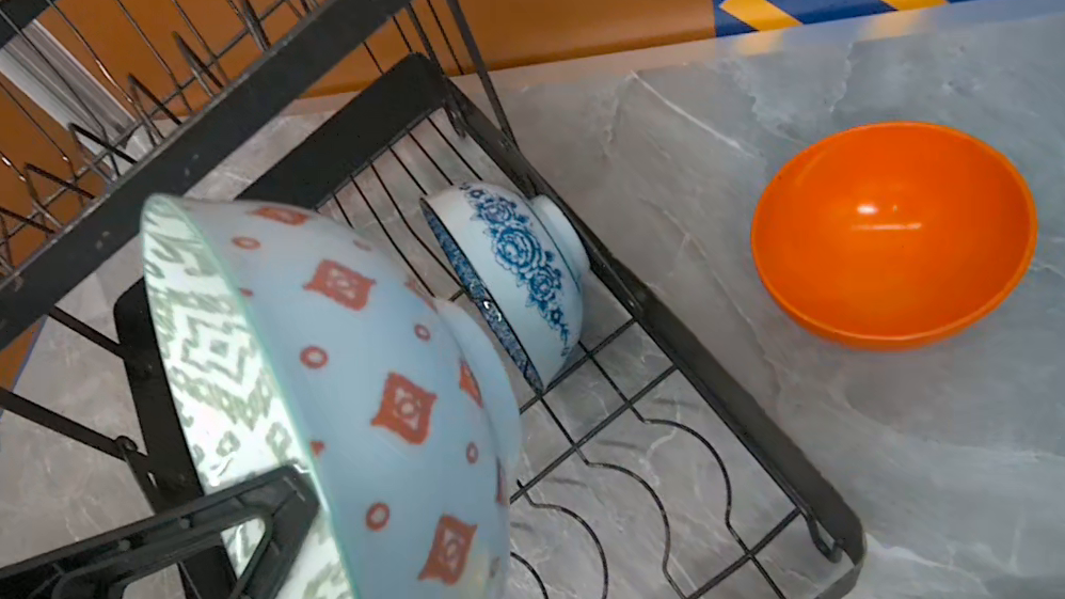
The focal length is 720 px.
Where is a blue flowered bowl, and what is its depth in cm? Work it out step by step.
Pixel: (508, 238)
Edges: (471, 184), (574, 345)
Apparent size = sqrt((574 - 471)^2 + (345 - 184)^2) = 191 px
Actual size ≈ 9.1 cm
Distance from the camera = focal length * actual size / apparent size = 720 * 9.1 / 191 = 34.3 cm
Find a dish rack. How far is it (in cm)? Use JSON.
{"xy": [52, 136], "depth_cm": 73.2}
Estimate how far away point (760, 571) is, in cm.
32.6
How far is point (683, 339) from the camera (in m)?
0.346
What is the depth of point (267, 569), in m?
0.190
